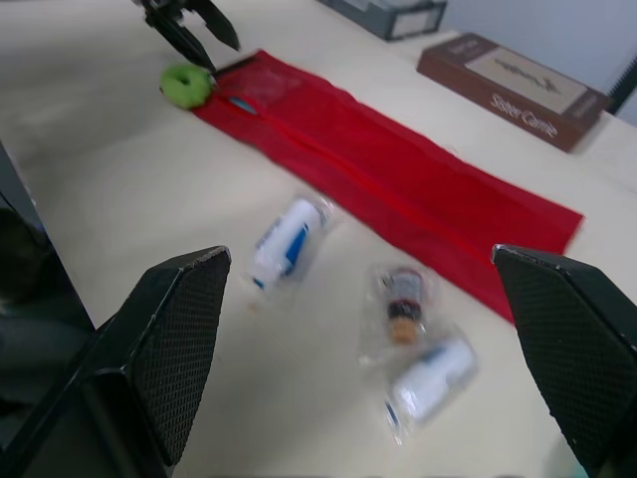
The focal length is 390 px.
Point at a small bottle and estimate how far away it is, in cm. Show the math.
Location: (405, 289)
Edge pixels: (388, 307), (421, 305)
Apparent span = sqrt((421 - 388)^2 + (307 - 305)^2) = 33 px
Physical span: about 2.7 cm
Depth = focal length * physical span / apparent span = 390 * 2.7 / 33 = 31.9 cm
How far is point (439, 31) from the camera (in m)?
0.748
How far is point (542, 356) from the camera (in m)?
0.080
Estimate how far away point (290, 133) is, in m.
0.451
